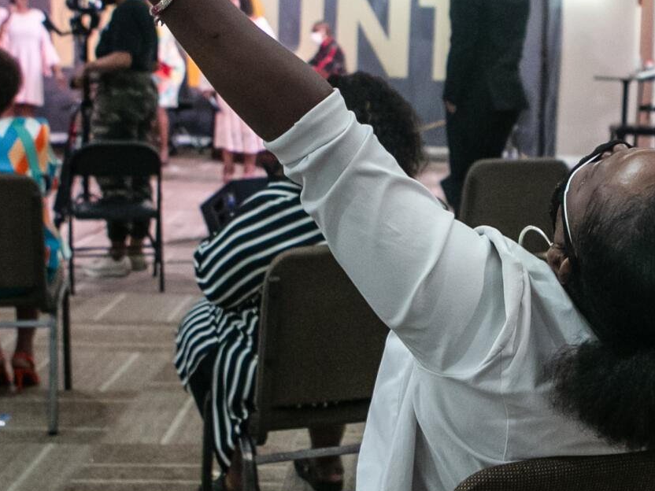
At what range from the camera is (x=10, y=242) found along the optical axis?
3.58 m

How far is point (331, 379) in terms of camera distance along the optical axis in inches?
95.5

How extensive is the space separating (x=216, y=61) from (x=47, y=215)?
2964 mm

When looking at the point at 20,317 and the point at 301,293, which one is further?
the point at 20,317

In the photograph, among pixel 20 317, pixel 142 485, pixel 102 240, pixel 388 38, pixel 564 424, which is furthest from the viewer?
pixel 388 38

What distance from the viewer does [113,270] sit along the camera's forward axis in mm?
6157

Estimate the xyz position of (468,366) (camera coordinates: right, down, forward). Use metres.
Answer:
(0.13, 0.11, 1.07)

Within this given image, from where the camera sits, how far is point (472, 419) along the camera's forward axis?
112cm

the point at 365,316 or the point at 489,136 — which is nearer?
the point at 365,316

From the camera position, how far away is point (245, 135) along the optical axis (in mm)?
8653

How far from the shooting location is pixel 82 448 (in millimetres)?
3579

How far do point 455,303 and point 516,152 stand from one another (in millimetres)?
9245

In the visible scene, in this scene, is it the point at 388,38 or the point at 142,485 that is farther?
the point at 388,38

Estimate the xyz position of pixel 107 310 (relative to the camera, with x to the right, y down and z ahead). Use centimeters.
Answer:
(-93, 28, 534)

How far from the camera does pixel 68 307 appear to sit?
179 inches

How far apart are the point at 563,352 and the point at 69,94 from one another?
11405 mm

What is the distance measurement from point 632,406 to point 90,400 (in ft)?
10.4

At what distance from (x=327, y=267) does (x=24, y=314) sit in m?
2.04

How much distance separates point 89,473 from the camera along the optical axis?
133 inches

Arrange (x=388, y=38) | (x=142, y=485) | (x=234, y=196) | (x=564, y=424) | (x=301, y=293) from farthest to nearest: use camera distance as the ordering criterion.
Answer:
(x=388, y=38), (x=234, y=196), (x=142, y=485), (x=301, y=293), (x=564, y=424)

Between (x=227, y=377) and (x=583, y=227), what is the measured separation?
66.4 inches

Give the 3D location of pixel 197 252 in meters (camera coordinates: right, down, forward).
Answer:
(-0.29, 0.01, 2.79)

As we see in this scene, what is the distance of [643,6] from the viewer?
11702mm
